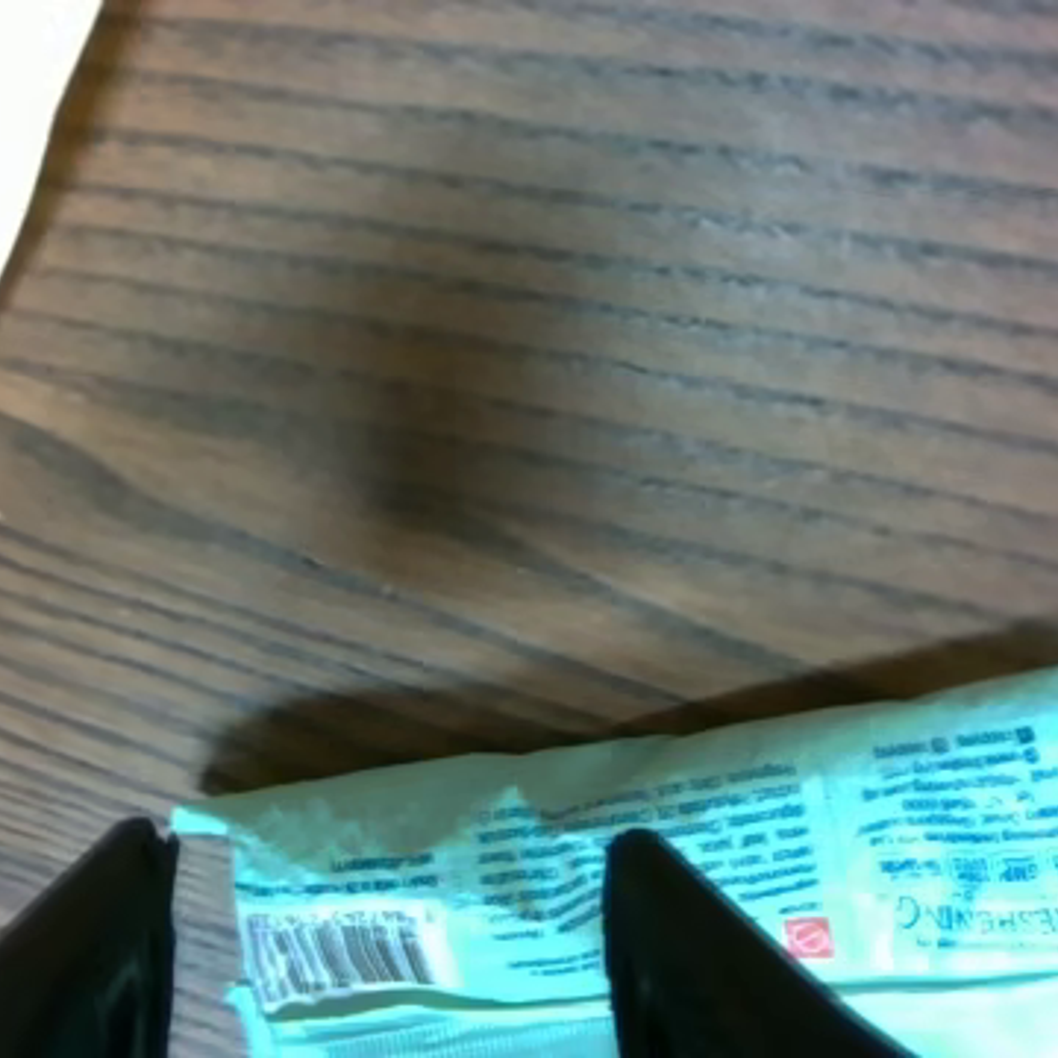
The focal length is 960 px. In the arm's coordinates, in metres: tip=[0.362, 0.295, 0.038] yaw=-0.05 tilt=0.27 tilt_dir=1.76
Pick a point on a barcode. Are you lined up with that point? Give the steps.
Barcode: pixel (321, 953)
Going straight down, the gripper lands at: (434, 719)
Gap right in the picture ≈ -0.013 m
Gap up in the picture ≈ -0.023 m
Picture right, in the arm's axes = (cos(yaw), sin(yaw)) = (cos(-0.05), sin(-0.05)) = (0.999, -0.050)
Picture up, in the arm's axes = (-sin(yaw), cos(yaw)) = (0.050, 0.999)
Move = gap right × picture right + gap up × picture up = -0.013 × (0.999, -0.050) + (-0.023) × (0.050, 0.999) = (-0.014, -0.022) m
Target = tip + move = (0.362, 0.295) + (-0.014, -0.022) = (0.348, 0.273) m
Distance to move = √((-0.014)² + (-0.022)²) = 0.026 m
Lined up (within 0.02 m)? 0.026 ≥ 0.02, so no
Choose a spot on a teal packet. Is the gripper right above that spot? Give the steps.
Teal packet: pixel (956, 836)
Going straight down, the gripper lands at: (434, 719)
Gap right in the picture ≈ 0.061 m
Gap up in the picture ≈ -0.002 m
Picture right, in the arm's axes = (cos(yaw), sin(yaw)) = (cos(-0.05), sin(-0.05)) = (0.999, -0.050)
Picture up, in the arm's axes = (-sin(yaw), cos(yaw)) = (0.050, 0.999)
Move = gap right × picture right + gap up × picture up = 0.061 × (0.999, -0.050) + (-0.002) × (0.050, 0.999) = (0.061, -0.005) m
Target = tip + move = (0.362, 0.295) + (0.061, -0.005) = (0.423, 0.290) m
Distance to move = √(0.061² + (-0.005)²) = 0.061 m
Lined up (within 0.02 m)? 0.061 ≥ 0.02, so no
